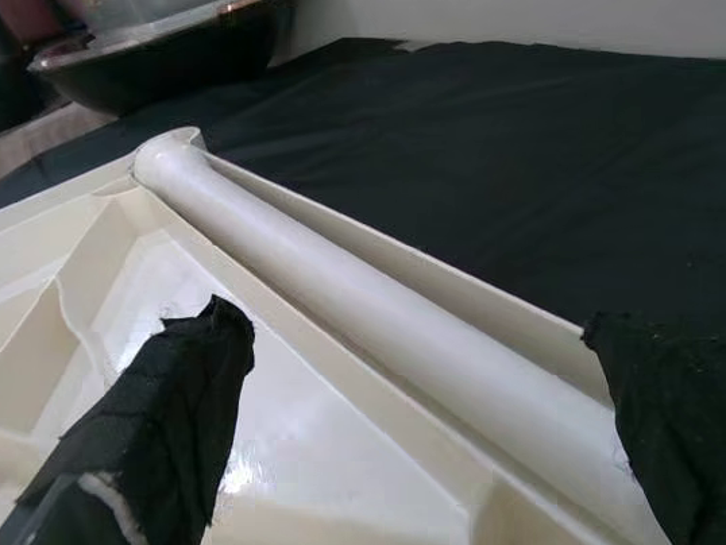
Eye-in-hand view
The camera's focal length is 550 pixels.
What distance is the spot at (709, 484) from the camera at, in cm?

6.7cm.

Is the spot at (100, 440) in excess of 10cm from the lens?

No.

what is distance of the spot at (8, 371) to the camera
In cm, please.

21.5cm.

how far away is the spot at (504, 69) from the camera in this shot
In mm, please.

485mm.

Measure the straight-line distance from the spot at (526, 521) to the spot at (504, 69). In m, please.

0.441m.

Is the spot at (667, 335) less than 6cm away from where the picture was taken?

No.

